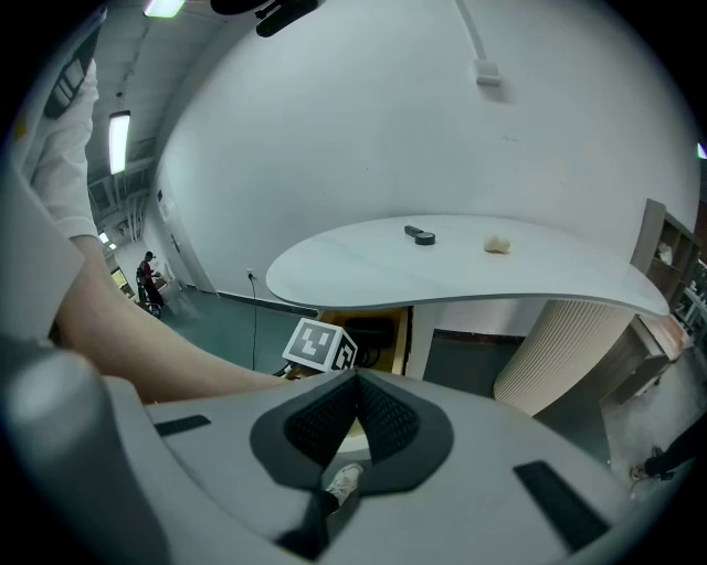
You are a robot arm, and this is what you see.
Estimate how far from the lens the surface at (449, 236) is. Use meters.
The distance from the camera to the surface at (449, 236) is 0.40 metres.
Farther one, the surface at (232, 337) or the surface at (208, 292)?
Of the surface at (232, 337) and the surface at (208, 292), the one with the larger depth is the surface at (208, 292).
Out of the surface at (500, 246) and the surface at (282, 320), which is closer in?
Out of the surface at (500, 246) and the surface at (282, 320), closest to the camera is the surface at (500, 246).
